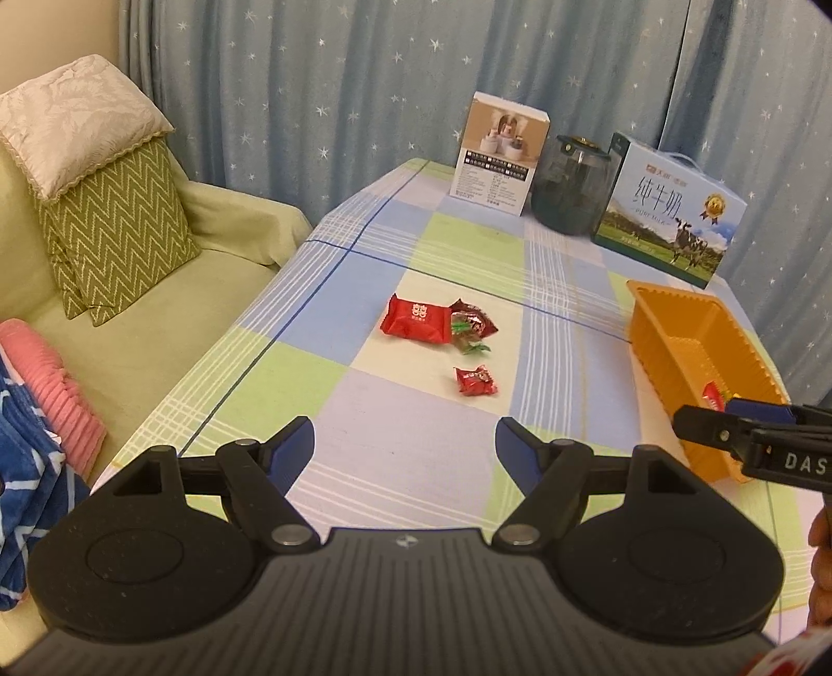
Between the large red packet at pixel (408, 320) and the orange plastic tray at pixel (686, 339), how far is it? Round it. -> 41 cm.
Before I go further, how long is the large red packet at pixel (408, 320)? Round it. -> 6 cm.
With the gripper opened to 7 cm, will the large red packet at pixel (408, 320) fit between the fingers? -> Yes.
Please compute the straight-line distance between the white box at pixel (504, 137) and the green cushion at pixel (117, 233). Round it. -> 85 cm.
